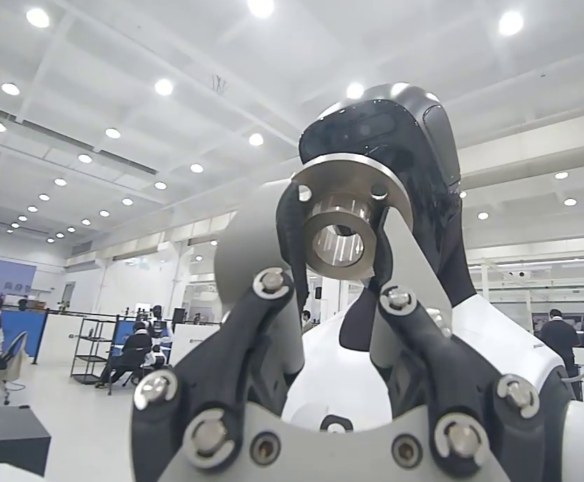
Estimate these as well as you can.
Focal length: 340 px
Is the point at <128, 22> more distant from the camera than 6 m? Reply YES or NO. NO
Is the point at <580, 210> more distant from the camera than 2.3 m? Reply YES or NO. YES
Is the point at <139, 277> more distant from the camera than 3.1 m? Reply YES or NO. YES
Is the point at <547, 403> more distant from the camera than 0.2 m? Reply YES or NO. YES
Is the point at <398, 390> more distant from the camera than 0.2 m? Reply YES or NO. NO
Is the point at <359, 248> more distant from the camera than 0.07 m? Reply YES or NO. YES
